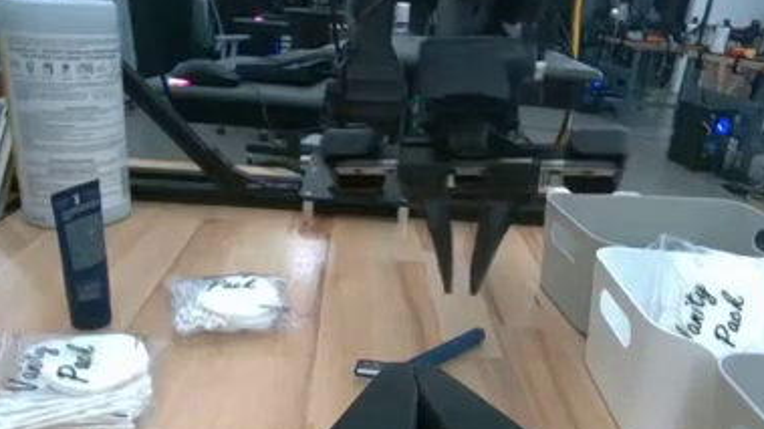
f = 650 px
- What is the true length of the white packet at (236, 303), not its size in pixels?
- 8.4 centimeters
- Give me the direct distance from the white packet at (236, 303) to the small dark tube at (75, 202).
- 12.8 centimeters
